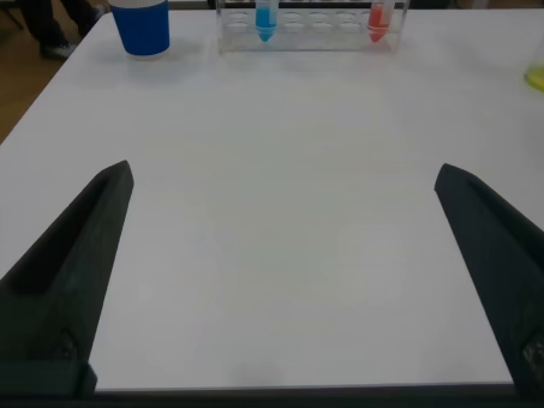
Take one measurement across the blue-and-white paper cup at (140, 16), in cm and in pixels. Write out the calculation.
Actual size ≈ 6.2 cm
Edges: (114, 17), (167, 15)
Size in the image = √((167 − 114)² + (17 − 15)²) = 53 px
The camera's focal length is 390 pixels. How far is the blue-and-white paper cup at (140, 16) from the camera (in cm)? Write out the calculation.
Depth = focal length × actual size ÷ size in the image = 390 × 6.2 ÷ 53 = 45.6 cm
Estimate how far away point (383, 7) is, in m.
0.489
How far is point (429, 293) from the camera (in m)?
0.253
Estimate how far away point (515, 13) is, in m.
0.624
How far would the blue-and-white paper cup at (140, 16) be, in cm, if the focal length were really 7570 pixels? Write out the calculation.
Depth = focal length × actual size ÷ size in the image = 7570 × 6.2 ÷ 53 = 885.5 cm
